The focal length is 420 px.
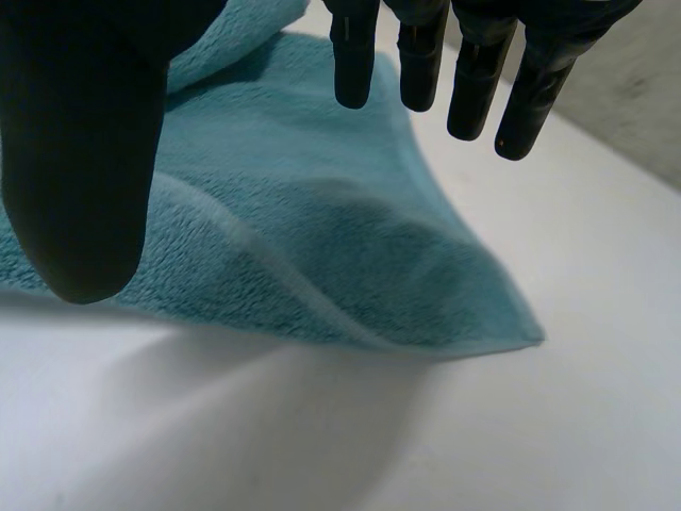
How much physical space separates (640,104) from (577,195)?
0.181 m

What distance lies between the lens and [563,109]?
56.8 cm

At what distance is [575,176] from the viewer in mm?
469

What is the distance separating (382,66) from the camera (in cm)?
50.1

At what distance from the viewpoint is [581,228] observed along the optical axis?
1.338ft

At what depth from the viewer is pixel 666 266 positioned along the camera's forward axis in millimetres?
403

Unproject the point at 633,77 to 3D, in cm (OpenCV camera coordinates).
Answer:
(36.3, -21.4, 50.8)

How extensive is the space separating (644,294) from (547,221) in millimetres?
101

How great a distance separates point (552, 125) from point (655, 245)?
0.668 ft

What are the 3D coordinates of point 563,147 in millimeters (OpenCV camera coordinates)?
(276, -127, 506)

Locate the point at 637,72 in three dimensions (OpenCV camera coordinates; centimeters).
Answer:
(36.5, -21.7, 50.4)

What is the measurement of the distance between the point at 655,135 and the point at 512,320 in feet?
1.273

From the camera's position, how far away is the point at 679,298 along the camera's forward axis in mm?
374

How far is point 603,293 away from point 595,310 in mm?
28

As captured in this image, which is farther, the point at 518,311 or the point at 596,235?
the point at 596,235

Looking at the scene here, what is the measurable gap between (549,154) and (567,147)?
0.049 metres

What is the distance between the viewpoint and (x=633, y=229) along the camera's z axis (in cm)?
43.0

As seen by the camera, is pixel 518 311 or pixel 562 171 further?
pixel 562 171

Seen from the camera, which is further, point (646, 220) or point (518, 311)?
point (646, 220)

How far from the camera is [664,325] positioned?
0.344m

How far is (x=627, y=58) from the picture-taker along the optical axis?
1.660 feet
